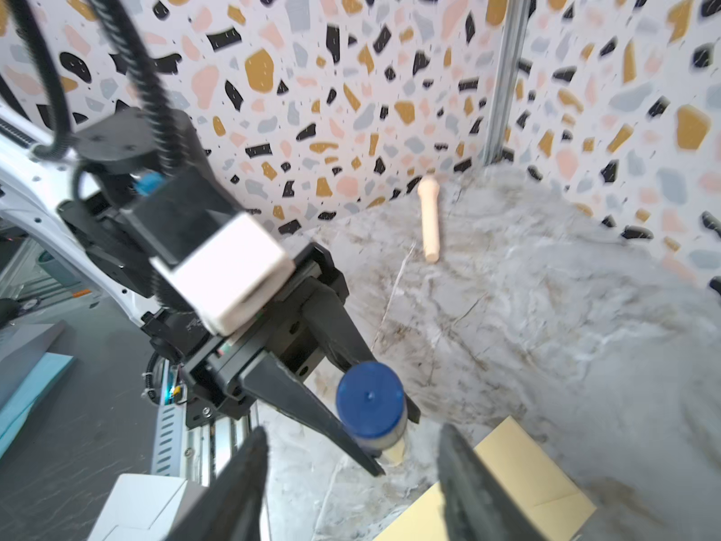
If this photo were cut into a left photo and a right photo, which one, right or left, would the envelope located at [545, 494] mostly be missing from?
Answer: left
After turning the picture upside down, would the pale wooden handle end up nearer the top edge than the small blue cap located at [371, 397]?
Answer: no
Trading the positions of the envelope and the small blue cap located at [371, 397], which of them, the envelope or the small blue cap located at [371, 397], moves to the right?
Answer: the small blue cap
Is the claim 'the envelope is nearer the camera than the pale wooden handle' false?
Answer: no
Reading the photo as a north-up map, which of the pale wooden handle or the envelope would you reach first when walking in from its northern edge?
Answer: the pale wooden handle
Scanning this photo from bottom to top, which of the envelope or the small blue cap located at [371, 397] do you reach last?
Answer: the small blue cap
